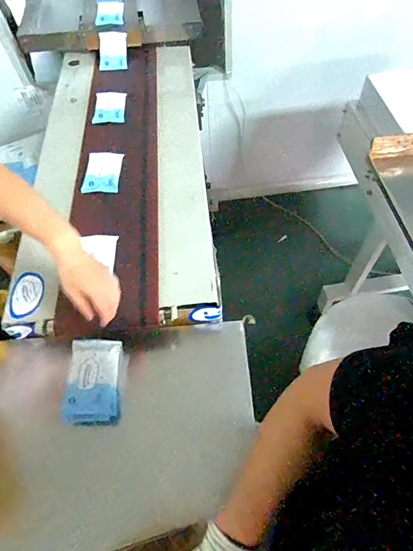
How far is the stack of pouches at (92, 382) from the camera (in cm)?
67.3
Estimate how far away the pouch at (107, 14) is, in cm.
129.2
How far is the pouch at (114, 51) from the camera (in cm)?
124.5
